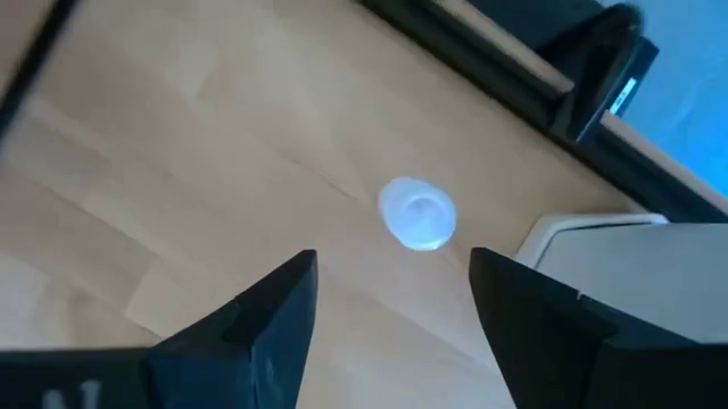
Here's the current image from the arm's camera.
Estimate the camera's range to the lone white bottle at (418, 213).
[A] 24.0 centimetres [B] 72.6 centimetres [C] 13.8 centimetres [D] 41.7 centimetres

[A] 24.0 centimetres

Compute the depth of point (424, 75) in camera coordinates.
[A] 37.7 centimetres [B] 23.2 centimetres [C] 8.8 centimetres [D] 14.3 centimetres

[B] 23.2 centimetres

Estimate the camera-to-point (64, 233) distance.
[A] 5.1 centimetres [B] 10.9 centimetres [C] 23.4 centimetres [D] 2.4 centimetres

[C] 23.4 centimetres

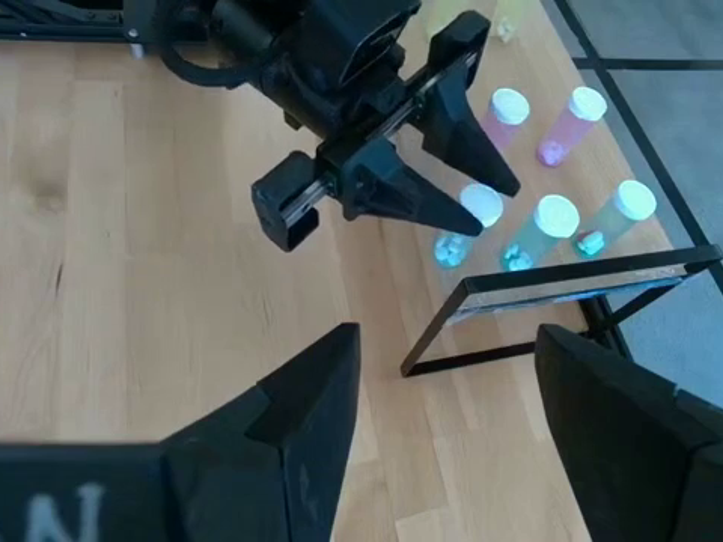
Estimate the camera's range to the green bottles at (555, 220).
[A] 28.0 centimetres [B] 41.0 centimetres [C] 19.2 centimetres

[A] 28.0 centimetres

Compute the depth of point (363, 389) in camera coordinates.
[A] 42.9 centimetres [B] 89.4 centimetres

[A] 42.9 centimetres

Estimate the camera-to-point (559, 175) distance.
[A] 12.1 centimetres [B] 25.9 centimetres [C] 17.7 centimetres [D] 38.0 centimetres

[D] 38.0 centimetres

